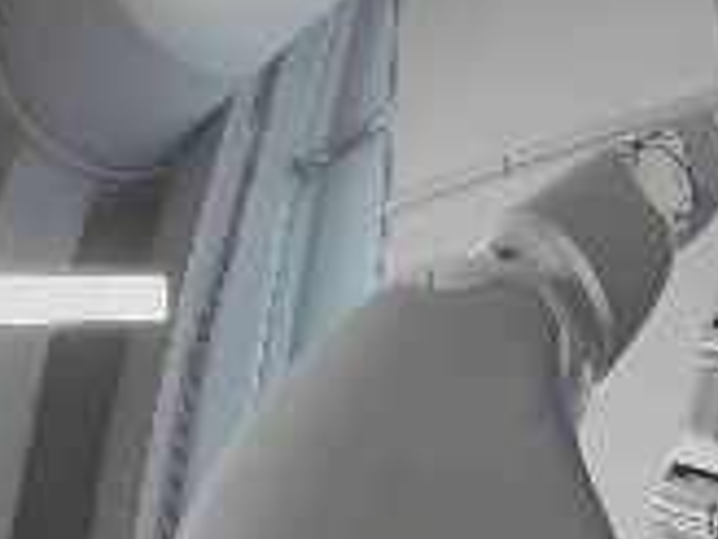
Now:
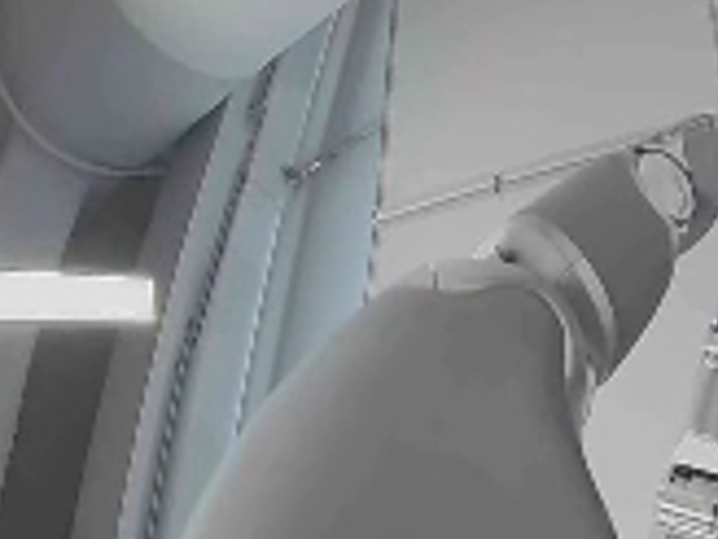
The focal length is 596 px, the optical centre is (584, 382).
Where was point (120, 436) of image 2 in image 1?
[136, 435]
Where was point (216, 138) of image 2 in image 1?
[223, 135]
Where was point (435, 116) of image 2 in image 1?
[441, 102]
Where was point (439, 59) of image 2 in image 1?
[444, 45]
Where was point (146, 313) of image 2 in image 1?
[158, 313]
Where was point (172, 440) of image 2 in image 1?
[189, 437]
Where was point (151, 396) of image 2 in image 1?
[164, 397]
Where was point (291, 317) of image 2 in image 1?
[302, 310]
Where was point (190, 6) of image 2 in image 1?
[193, 5]
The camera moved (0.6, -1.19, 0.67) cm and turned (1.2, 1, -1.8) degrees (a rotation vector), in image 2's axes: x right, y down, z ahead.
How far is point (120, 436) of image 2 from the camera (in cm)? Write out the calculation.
Same point in image 1: (136, 435)
Lens distortion: too large to triangulate
Estimated depth ≈ 133.7 cm
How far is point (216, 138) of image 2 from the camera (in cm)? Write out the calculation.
Same point in image 1: (223, 135)
Lens distortion: too large to triangulate
Estimated depth ≈ 169.9 cm
